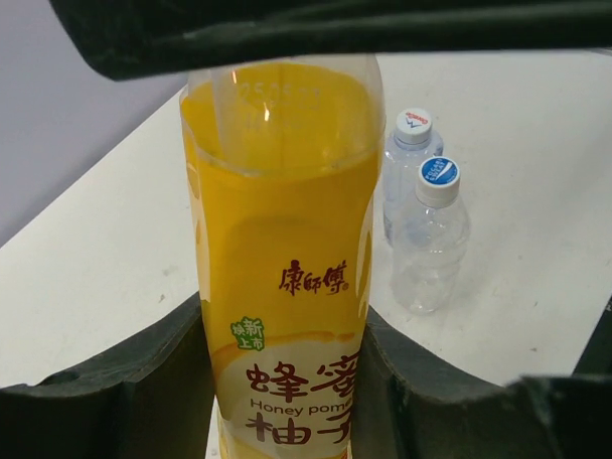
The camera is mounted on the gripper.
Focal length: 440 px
1. In the horizontal range covered by the yellow bottle seen at (x=282, y=116) and the cap seen at (x=436, y=188), is the yellow bottle seen at (x=282, y=116) at the right or left end?
[A] right
[B] left
B
2. After a top-bottom mirror of this image, would the cap seen at (x=436, y=188) sit in the right or left half?
[A] right
[B] left
A
